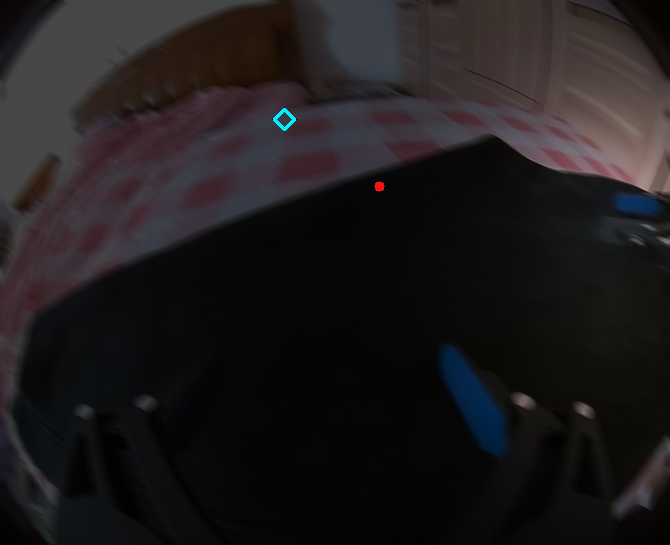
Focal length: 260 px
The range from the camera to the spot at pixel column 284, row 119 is 13 inches.
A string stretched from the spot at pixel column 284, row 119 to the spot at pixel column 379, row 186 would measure 10 inches.
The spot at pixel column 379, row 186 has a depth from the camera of 7 inches.
